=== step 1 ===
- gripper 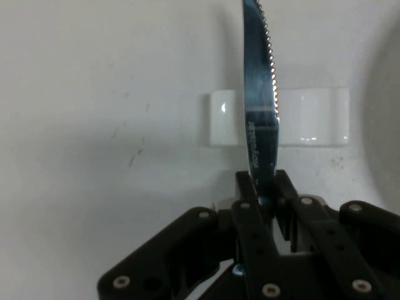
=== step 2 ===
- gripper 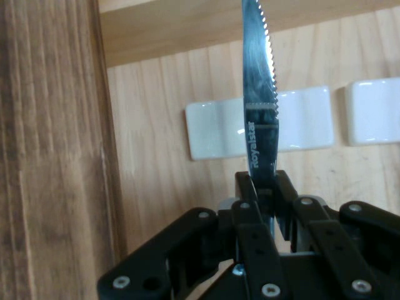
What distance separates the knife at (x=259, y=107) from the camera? 18.0 cm
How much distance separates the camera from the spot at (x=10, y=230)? 20.3 cm
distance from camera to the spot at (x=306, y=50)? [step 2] 28.5 cm
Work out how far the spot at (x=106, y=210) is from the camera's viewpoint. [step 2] 19.3 cm
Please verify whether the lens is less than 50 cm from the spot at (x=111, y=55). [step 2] yes
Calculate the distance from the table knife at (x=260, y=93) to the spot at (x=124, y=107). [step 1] 9.0 cm
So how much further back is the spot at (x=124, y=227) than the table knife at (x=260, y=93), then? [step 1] 4.8 cm
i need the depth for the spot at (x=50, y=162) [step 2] 20.1 cm
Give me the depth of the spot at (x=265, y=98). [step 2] 17.8 cm
